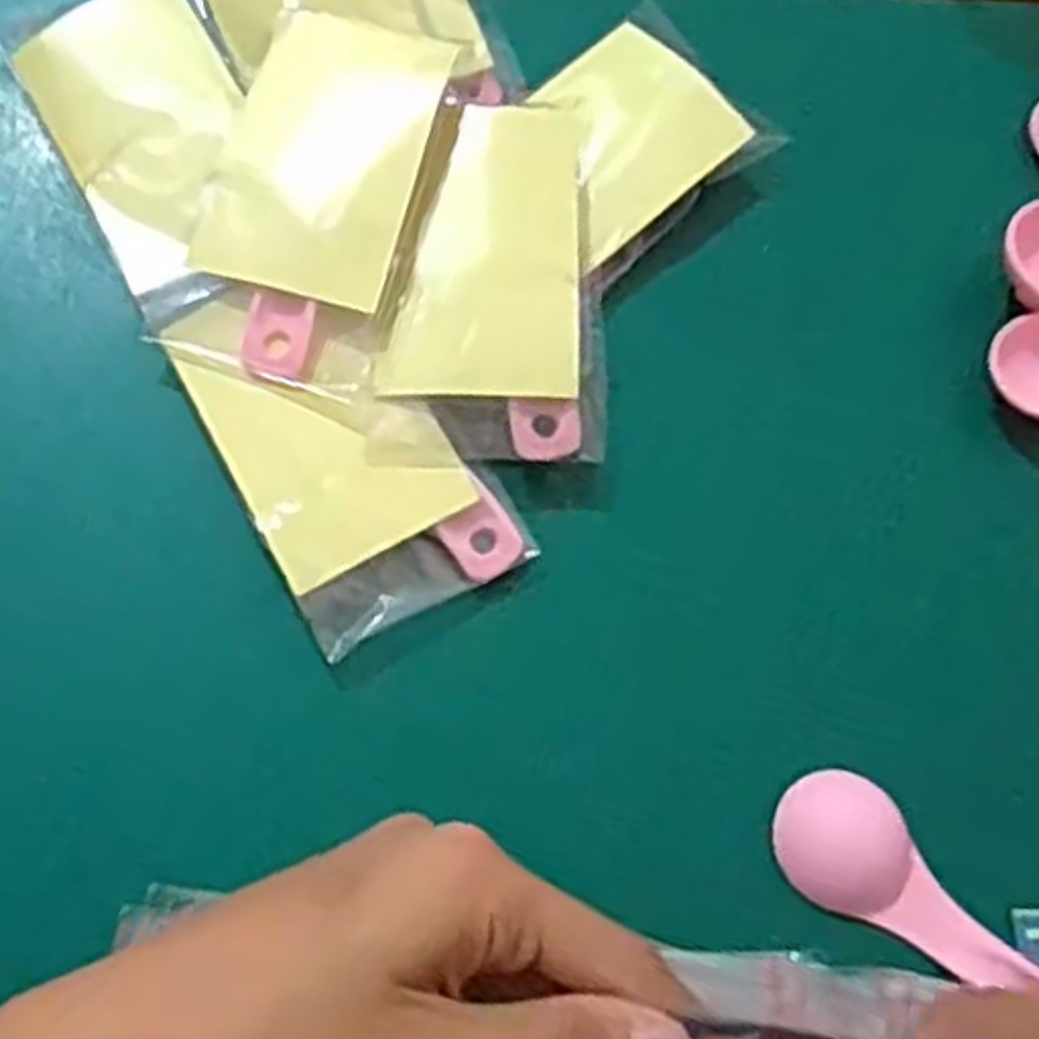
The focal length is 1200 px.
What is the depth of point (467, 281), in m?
0.349
